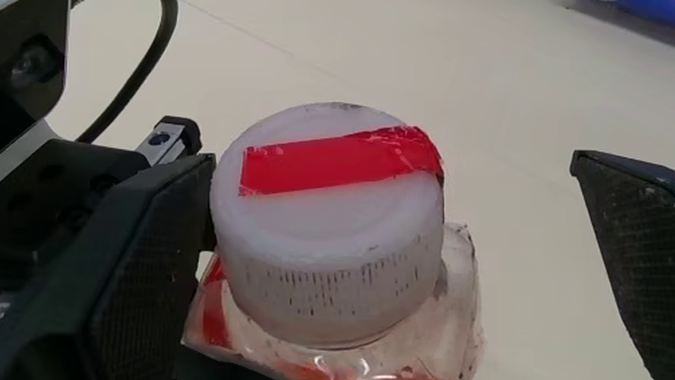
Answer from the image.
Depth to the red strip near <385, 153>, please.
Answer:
Looks like 9.8cm.
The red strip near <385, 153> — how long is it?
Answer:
It measures roughly 3.6cm.
